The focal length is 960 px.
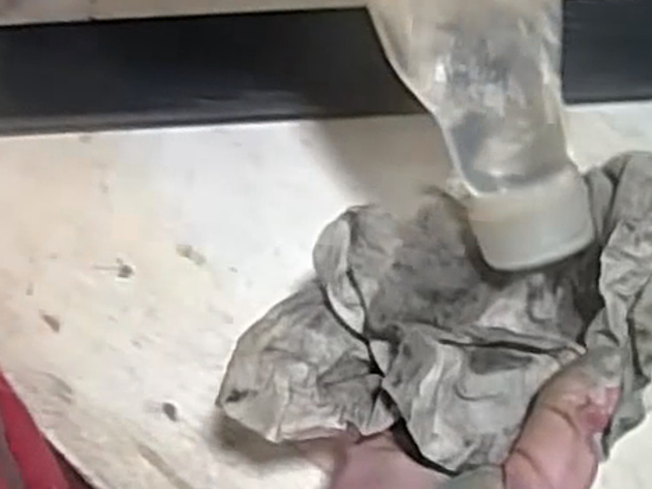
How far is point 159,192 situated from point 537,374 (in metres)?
0.205

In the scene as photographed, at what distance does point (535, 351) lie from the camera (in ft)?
1.095

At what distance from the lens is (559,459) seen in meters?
0.297

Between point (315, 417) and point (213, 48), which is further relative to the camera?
point (213, 48)

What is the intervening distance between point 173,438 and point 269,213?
0.363 ft

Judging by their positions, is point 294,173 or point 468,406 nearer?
point 468,406

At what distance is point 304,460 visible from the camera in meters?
0.415

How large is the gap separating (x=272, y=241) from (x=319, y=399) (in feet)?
0.429

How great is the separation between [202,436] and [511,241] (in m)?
0.172

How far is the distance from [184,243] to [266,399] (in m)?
0.134

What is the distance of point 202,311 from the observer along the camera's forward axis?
43.3cm

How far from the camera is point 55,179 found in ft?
1.480

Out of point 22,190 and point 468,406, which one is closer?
point 468,406

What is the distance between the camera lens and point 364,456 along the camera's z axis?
339mm

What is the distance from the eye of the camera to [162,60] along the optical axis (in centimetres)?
45.1

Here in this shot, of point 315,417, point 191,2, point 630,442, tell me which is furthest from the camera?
point 191,2

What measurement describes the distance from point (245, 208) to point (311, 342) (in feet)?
0.433

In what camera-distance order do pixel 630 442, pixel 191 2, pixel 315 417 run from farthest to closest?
1. pixel 191 2
2. pixel 630 442
3. pixel 315 417

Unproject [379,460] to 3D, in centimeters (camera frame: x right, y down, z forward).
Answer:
(1.9, 7.7, 33.5)

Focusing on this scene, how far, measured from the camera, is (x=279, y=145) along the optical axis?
17.94 inches

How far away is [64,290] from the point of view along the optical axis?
0.437m

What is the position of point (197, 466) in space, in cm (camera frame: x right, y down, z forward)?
(-5.6, 9.7, 41.5)

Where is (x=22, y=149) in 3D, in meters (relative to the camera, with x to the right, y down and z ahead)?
(-0.143, -0.044, 0.457)
